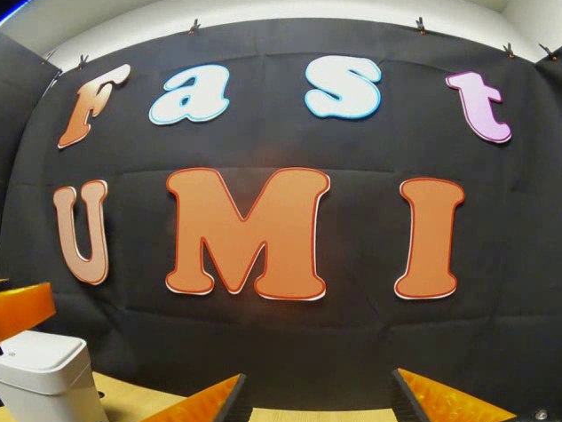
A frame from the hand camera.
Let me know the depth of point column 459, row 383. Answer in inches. roughly 19.7 inches
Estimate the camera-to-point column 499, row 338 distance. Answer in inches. roughly 19.4 inches
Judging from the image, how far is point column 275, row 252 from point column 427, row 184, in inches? roughly 14.5 inches
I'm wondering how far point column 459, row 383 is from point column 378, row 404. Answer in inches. roughly 9.1 inches
